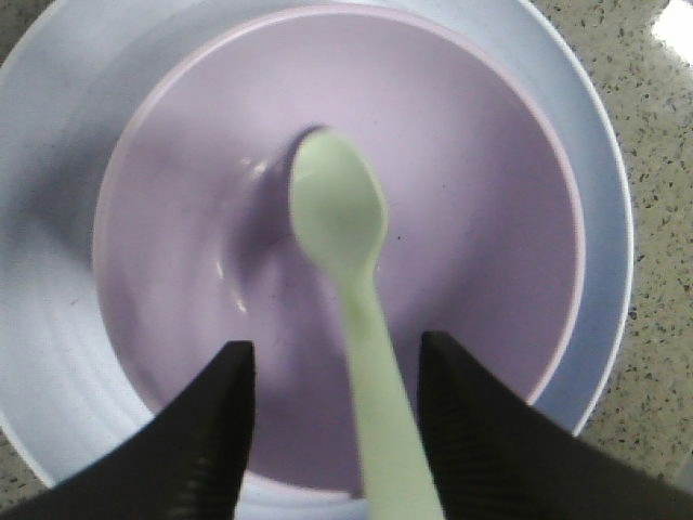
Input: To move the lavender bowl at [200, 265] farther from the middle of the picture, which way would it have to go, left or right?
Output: left
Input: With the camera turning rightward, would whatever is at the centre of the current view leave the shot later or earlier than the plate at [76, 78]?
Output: later
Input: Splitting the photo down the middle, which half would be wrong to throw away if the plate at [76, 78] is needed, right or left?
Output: left
